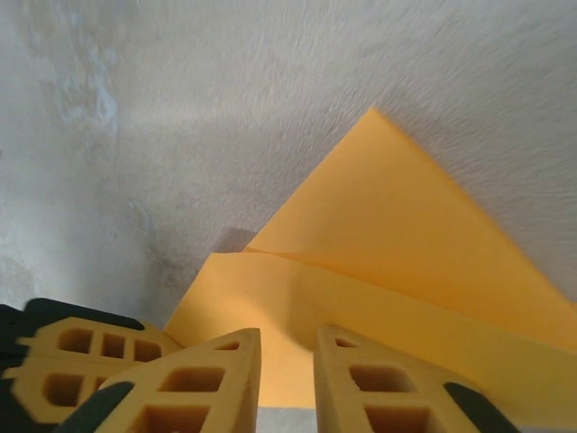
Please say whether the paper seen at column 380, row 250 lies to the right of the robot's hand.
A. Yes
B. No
A
